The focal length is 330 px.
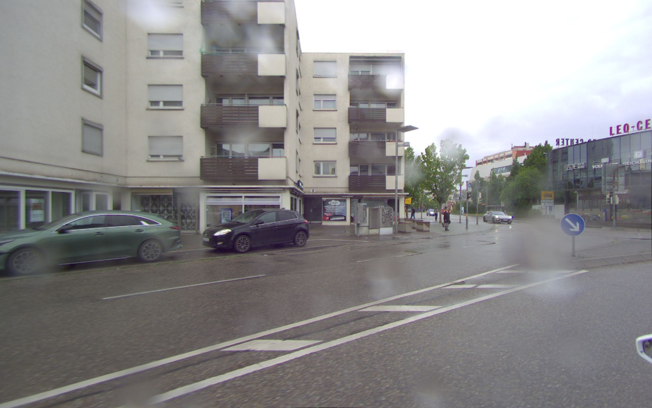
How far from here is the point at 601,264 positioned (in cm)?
846

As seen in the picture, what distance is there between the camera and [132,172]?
738 inches

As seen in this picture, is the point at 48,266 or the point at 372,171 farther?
the point at 372,171

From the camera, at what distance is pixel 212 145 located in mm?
20187

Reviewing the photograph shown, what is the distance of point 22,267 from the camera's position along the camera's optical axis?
7.77 m

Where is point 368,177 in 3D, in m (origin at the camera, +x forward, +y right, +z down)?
(28.52, 3.40, -2.37)

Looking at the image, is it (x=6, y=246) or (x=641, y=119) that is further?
(x=641, y=119)

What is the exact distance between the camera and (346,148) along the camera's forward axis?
94.7 ft

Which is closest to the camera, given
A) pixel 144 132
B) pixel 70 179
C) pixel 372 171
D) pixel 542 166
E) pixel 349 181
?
pixel 70 179

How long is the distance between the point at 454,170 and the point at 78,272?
35015mm

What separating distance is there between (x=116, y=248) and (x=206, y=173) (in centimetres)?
990

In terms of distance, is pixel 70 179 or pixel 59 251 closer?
pixel 59 251

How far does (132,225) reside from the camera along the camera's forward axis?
30.7 ft

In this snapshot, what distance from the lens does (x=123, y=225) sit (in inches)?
361

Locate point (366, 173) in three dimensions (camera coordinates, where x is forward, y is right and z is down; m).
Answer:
(28.52, 3.23, -2.73)

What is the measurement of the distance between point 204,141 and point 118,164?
184 inches

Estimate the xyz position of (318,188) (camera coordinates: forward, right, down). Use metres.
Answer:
(28.90, -0.91, -1.46)

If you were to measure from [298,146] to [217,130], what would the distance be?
933cm

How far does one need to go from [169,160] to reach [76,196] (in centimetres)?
462

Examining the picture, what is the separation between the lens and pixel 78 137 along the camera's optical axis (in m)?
15.2

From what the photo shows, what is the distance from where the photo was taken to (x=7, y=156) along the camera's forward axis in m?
11.9

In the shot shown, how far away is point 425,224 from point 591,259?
13347mm

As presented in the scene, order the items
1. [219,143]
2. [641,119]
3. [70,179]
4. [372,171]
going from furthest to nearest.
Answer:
[641,119], [372,171], [219,143], [70,179]
